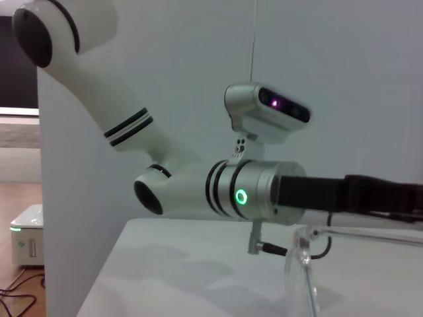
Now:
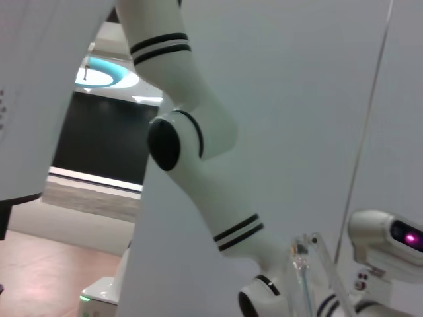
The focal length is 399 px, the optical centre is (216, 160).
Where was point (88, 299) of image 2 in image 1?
[19, 229]
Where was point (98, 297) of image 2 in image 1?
[29, 225]
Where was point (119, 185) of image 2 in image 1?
[24, 113]
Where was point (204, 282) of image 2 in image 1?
[125, 184]
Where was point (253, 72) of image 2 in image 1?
out of view
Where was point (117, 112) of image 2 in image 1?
[2, 31]
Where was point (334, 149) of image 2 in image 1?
[229, 30]
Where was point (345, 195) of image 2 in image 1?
[245, 76]
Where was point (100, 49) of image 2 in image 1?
out of view
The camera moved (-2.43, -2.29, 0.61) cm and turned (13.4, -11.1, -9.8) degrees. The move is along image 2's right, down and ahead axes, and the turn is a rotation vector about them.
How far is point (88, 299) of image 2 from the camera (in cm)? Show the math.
Same point in image 1: (19, 229)
Lens distortion: small
With the camera's turn undone = (19, 229) rotated by (-13.4, 11.1, 9.8) degrees = (83, 293)
Shift in y = 293 - 299 = -6 px, too small to triangulate
Depth ≈ 208.0 cm
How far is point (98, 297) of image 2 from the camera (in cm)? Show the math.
Same point in image 1: (29, 225)
Lens distortion: small
With the camera's turn undone = (29, 225) rotated by (-13.4, 11.1, 9.8) degrees = (93, 291)
Shift in y = 291 - 297 = -6 px, too small to triangulate
Depth ≈ 208.2 cm
